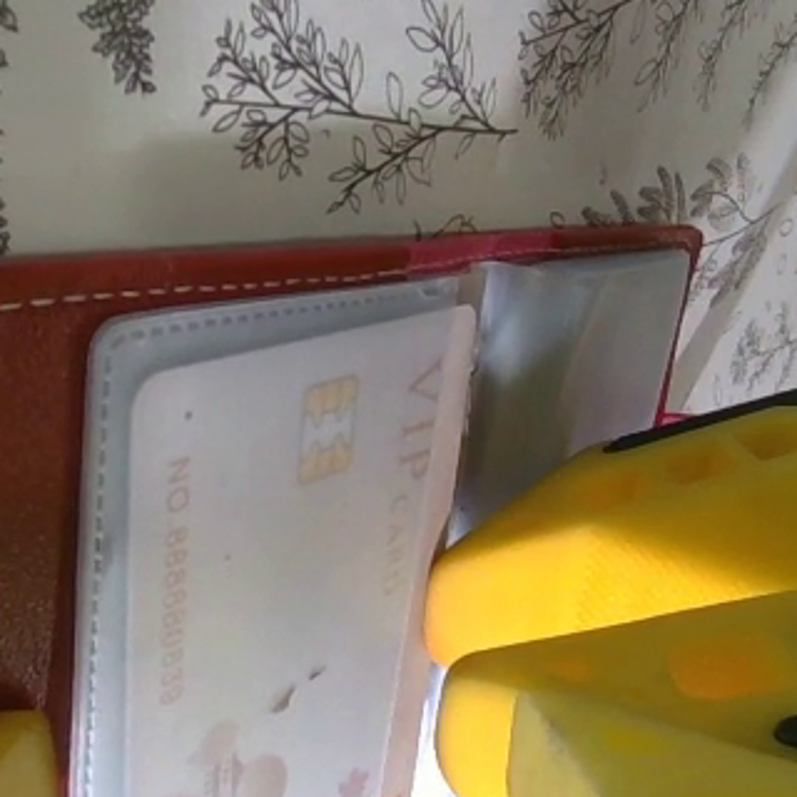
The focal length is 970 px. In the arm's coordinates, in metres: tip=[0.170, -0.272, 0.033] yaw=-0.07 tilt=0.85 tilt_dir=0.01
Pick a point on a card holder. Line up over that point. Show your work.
Card holder: at (8, 442)
Spot straight below the gripper: (184, 690)
Error right in the picture ≈ -0.014 m
Error up in the picture ≈ 0.033 m
Picture right, in the arm's axes = (cos(yaw), sin(yaw)) = (cos(-0.07), sin(-0.07)) = (0.998, -0.070)
Picture up, in the arm's axes = (-sin(yaw), cos(yaw)) = (0.070, 0.998)
Move = error right × picture right + error up × picture up = -0.014 × (0.998, -0.070) + 0.033 × (0.070, 0.998) = (-0.012, 0.034) m
Target = tip + move = (0.170, -0.272) + (-0.012, 0.034) = (0.158, -0.238) m
Length of the move = √((-0.012)² + 0.034²) = 0.036 m
Lined up to begin with (within 0.02 m)? 0.036 ≥ 0.02, so no
